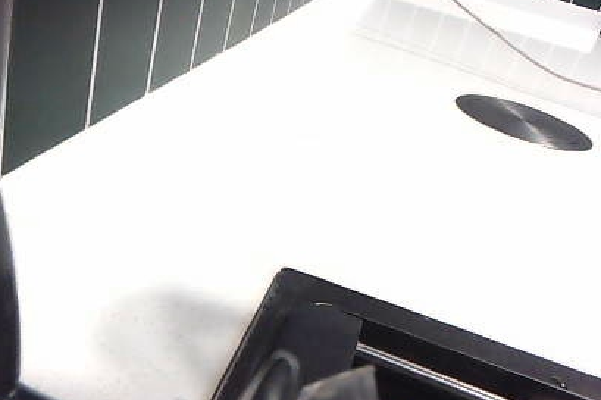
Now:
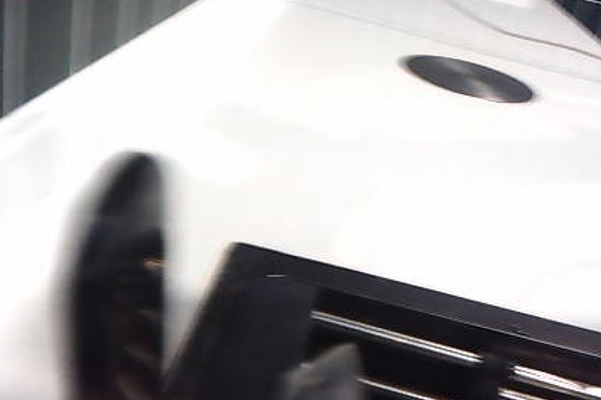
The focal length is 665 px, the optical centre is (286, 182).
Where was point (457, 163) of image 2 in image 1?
[504, 207]
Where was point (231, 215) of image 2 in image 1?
[280, 240]
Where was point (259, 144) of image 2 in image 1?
[309, 172]
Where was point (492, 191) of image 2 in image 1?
[539, 238]
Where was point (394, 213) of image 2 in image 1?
[439, 252]
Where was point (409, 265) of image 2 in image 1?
[452, 306]
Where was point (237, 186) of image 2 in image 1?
[286, 211]
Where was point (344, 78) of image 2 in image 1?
[394, 111]
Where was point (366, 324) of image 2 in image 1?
[408, 361]
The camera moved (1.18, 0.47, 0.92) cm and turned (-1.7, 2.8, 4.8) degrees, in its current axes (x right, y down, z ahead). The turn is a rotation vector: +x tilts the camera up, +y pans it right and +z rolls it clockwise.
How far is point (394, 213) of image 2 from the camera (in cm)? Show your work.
Same point in image 1: (439, 252)
Lens distortion: small
With the camera's turn undone = (439, 252) rotated by (1.7, -2.8, -4.8) degrees = (409, 220)
Shift in x = 409 - 394 = 15 px
Pixels from centre = 409 - 286 = 123 px
Depth = (focal length * move right - pixels from centre * move ahead) / shift = (665 * 1.18 - 123 * 0.92) / 15 = (784.7 - 113.16) / 15 = 671.54 / 15 = 44.8 cm
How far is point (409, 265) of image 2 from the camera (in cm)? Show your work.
Same point in image 1: (452, 306)
Lens distortion: small
With the camera's turn undone = (452, 306) rotated by (1.7, -2.8, -4.8) degrees = (426, 272)
Shift in x = 426 - 409 = 17 px
Pixels from centre = 426 - 286 = 140 px
Depth = (focal length * move right - pixels from centre * move ahead) / shift = (665 * 1.18 - 140 * 0.92) / 17 = (784.7 - 128.8) / 17 = 655.9 / 17 = 38.6 cm
